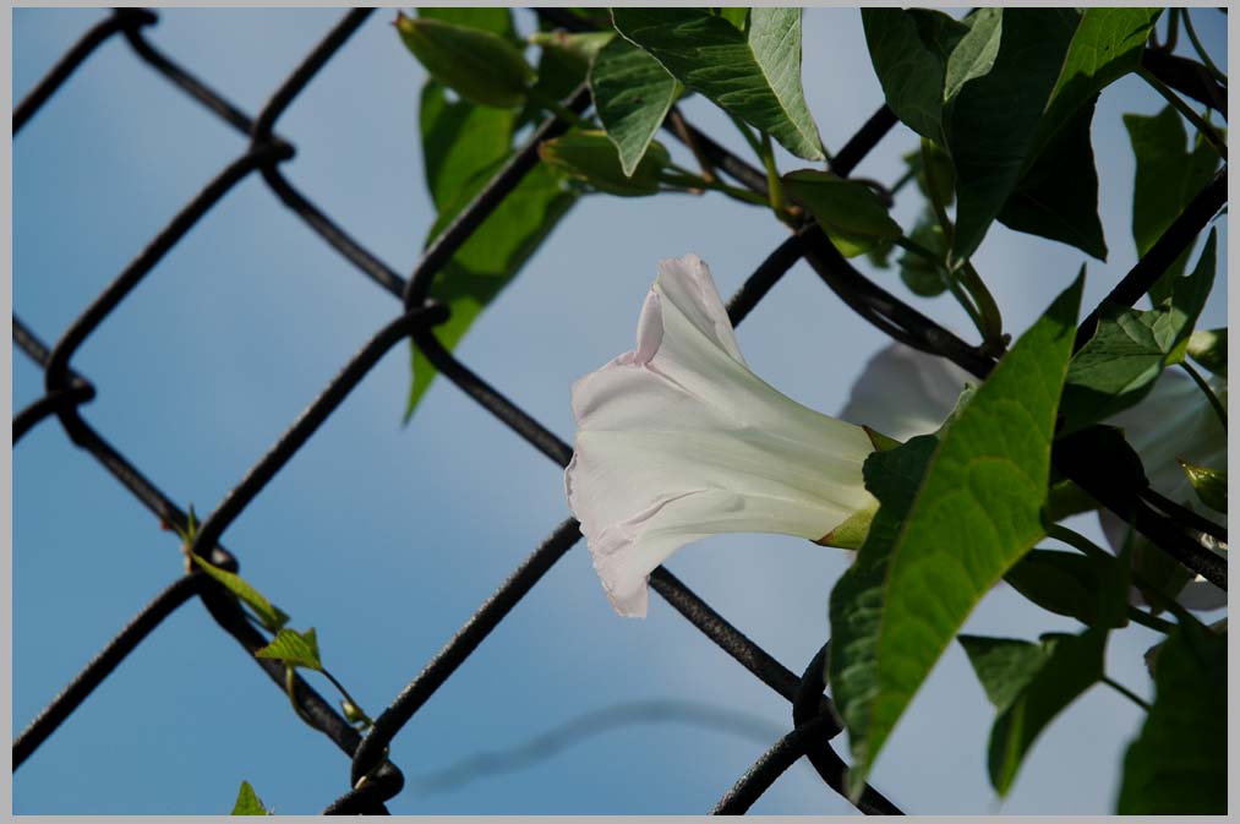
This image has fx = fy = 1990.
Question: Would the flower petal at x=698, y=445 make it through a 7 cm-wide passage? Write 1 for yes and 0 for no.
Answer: 1

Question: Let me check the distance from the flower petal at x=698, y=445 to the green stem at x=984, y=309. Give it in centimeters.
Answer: 5.9 cm.

